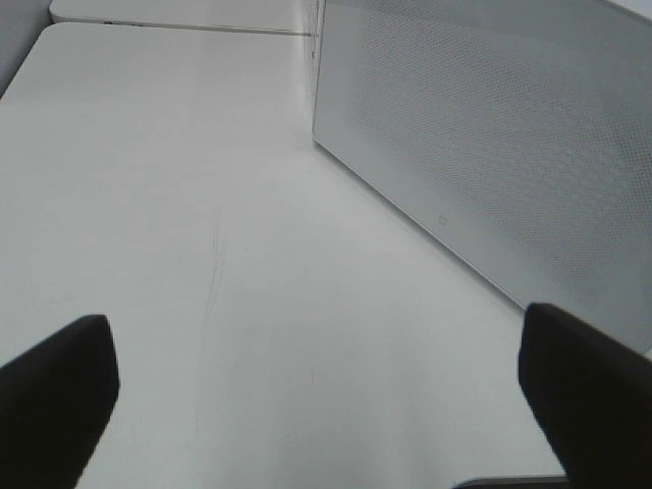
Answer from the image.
Could you check which is nearer to the camera, the white table seen at (173,184) or the microwave door seen at (489,143)? Format: JSON
Answer: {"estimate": "microwave door"}
camera to the spot at pixel (580,184) distance pls
Answer in millimeters. Format: JSON
Answer: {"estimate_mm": 328}
How far away from the viewer does the spot at pixel (252,421) sit (millimeters)? Format: JSON
Answer: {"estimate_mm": 352}
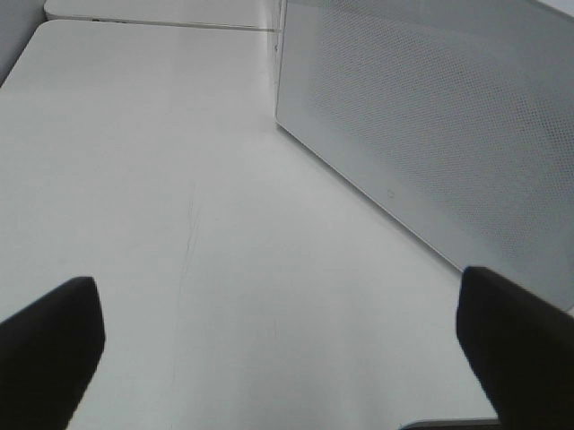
Could you check which is nearer to the camera, the perforated white panel seen at (430,134) or the spot at pixel (475,86)? Format: JSON
Answer: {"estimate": "spot at pixel (475,86)"}
camera to the spot at pixel (365,323) distance pls
Answer in millimeters. Format: JSON
Answer: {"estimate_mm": 385}
How far away from the viewer does the spot at pixel (101,370) sit (millimeters)? Format: JSON
Answer: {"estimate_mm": 346}
